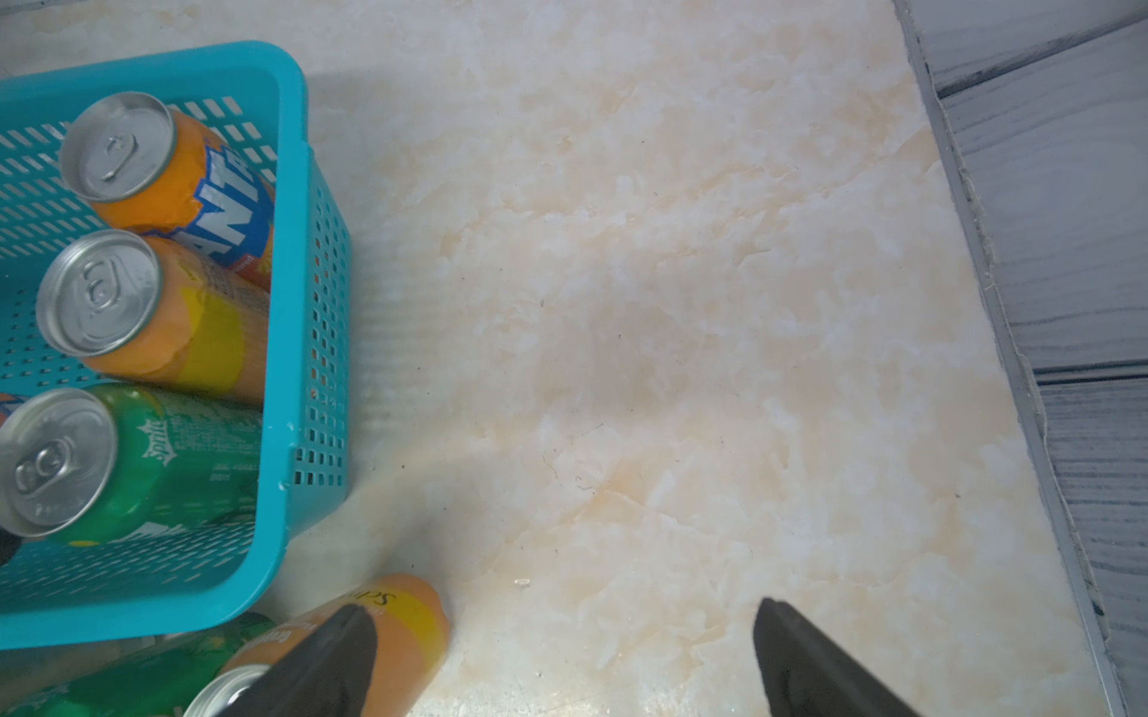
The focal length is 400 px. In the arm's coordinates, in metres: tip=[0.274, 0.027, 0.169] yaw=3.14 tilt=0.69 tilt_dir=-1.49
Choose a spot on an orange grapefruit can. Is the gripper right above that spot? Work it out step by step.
Orange grapefruit can: pixel (400, 601)
Where the gripper would land: (585, 528)
Error right in the image ≈ -0.097 m
Error up in the image ≈ -0.031 m
Image right, in the arm's axes = (cos(yaw), sin(yaw)) = (cos(3.14), sin(3.14)) = (-1.000, 0.002)
Image up, in the arm's axes = (-sin(yaw), cos(yaw)) = (-0.002, -1.000)
Move = error right · image right + error up · image up = -0.097 · (-1.000, 0.002) + (-0.031) · (-0.002, -1.000) = (0.097, 0.031) m
Target = tip + move = (0.274, 0.027) + (0.097, 0.031) = (0.371, 0.058) m
Distance to move = √(0.097² + 0.031²) = 0.102 m
Lined up (within 0.02 m)? 0.102 ≥ 0.02, so no
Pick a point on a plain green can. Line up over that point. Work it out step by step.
Plain green can: pixel (125, 461)
Where the gripper would land: (585, 528)
Error right in the image ≈ -0.179 m
Error up in the image ≈ 0.034 m
Image right, in the arm's axes = (cos(yaw), sin(yaw)) = (cos(3.14), sin(3.14)) = (-1.000, 0.002)
Image up, in the arm's axes = (-sin(yaw), cos(yaw)) = (-0.002, -1.000)
Move = error right · image right + error up · image up = -0.179 · (-1.000, 0.002) + 0.034 · (-0.002, -1.000) = (0.179, -0.034) m
Target = tip + move = (0.274, 0.027) + (0.179, -0.034) = (0.453, -0.007) m
Distance to move = √(0.179² + (-0.034)²) = 0.182 m
Already lined up (within 0.02 m)? 0.182 ≥ 0.02, so no
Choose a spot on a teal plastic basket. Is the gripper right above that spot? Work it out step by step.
Teal plastic basket: pixel (173, 584)
Where the gripper would land: (585, 528)
Error right in the image ≈ -0.174 m
Error up in the image ≈ -0.013 m
Image right, in the arm's axes = (cos(yaw), sin(yaw)) = (cos(3.14), sin(3.14)) = (-1.000, 0.002)
Image up, in the arm's axes = (-sin(yaw), cos(yaw)) = (-0.002, -1.000)
Move = error right · image right + error up · image up = -0.174 · (-1.000, 0.002) + (-0.013) · (-0.002, -1.000) = (0.174, 0.013) m
Target = tip + move = (0.274, 0.027) + (0.174, 0.013) = (0.448, 0.040) m
Distance to move = √(0.174² + 0.013²) = 0.174 m
Lined up (within 0.02 m)? 0.174 ≥ 0.02, so no
